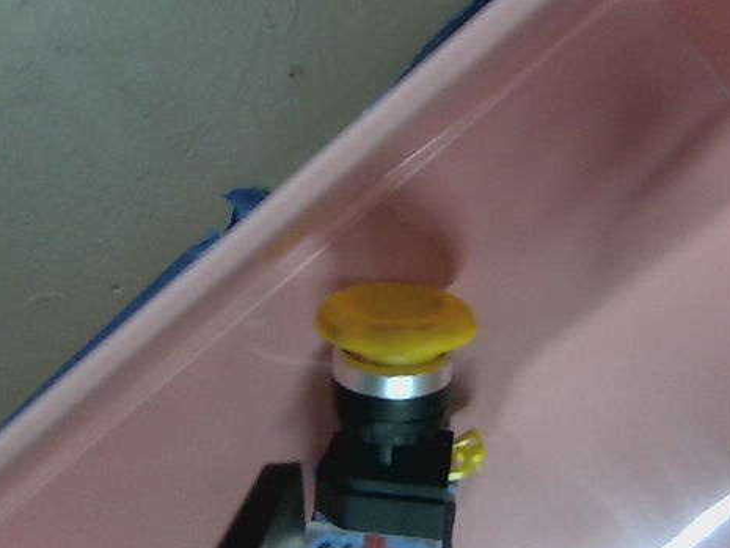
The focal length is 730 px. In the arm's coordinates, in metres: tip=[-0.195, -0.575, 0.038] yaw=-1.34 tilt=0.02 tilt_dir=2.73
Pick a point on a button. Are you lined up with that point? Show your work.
Button: pixel (388, 432)
Spot straight below the gripper: (513, 409)
Offset right in the picture ~ -0.030 m
Offset up in the picture ~ 0.007 m (measured in the arm's xy plane; from this camera angle, the point appears below the landing spot)
Picture right, in the arm's axes = (cos(yaw), sin(yaw)) = (cos(-1.34), sin(-1.34)) = (0.229, -0.973)
Picture up, in the arm's axes = (-sin(yaw), cos(yaw)) = (0.973, 0.229)
Move = offset right * picture right + offset up * picture up = -0.030 * (0.229, -0.973) + 0.007 * (0.973, 0.229) = (0.000, 0.031) m
Goal = tip + move = (-0.195, -0.575) + (0.000, 0.031) = (-0.195, -0.544) m
Length of the move = sqrt(0.000**2 + 0.031**2) = 0.031 m
Lined up (within 0.02 m)? 0.031 >= 0.02, so no
